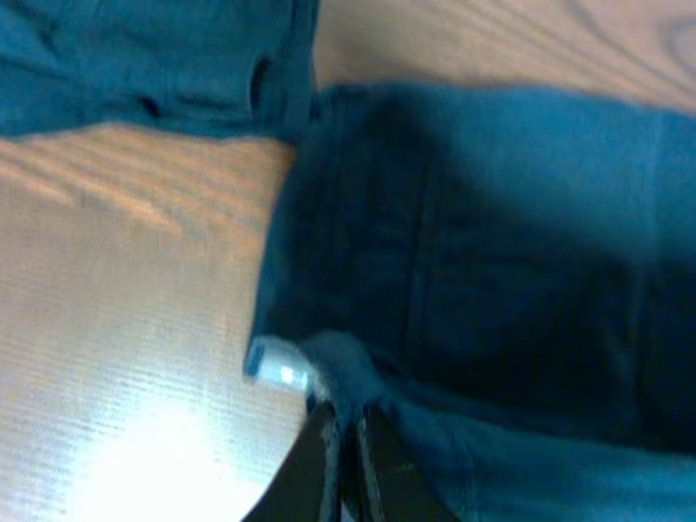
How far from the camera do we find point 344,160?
29.1 cm

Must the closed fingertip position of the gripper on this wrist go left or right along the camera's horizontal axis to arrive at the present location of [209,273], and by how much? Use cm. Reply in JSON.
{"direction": "left", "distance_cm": 8.1}

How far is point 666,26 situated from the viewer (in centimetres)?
35.9

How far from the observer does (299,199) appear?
28.3 centimetres

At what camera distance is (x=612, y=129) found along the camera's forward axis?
1.109 ft

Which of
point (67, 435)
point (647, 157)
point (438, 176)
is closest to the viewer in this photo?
point (67, 435)

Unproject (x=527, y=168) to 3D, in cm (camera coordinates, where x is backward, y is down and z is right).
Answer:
(-31.9, -6.3, 12.2)

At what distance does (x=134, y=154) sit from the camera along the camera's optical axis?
273mm

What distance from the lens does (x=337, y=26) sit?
0.305m

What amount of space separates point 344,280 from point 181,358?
4.09 inches

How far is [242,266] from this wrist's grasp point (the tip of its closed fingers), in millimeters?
198

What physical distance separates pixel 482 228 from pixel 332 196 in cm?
10.1

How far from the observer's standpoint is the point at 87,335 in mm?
261

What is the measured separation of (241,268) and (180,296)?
0.038 metres

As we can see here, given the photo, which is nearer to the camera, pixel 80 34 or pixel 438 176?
pixel 80 34

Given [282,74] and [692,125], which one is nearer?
[282,74]

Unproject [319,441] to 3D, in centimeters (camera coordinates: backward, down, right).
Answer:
(-7.6, 2.9, -0.5)

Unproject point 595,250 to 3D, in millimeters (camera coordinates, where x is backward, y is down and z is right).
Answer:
(-320, -7, 169)

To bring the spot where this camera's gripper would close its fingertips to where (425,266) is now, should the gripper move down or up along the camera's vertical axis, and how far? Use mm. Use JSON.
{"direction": "up", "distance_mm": 31}

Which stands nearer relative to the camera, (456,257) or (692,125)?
(456,257)

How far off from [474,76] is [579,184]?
0.343 feet

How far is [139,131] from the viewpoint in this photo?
27.5 centimetres

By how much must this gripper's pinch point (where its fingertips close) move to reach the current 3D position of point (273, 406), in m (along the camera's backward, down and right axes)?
(-0.183, 0.052, -0.043)

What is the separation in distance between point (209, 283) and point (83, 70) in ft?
0.418

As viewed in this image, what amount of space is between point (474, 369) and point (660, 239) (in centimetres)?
17.0

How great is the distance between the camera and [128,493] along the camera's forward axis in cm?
25.9

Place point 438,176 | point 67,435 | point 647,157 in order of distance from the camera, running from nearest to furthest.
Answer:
point 67,435 → point 438,176 → point 647,157
